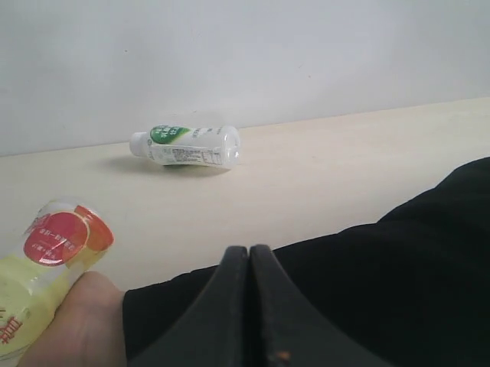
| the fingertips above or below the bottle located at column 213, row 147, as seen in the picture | below |
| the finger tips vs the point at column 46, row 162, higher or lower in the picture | lower |
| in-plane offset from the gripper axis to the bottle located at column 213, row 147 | left: 4.1 centimeters, then down: 8.7 centimeters |
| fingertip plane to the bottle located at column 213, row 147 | 42.1 centimeters |
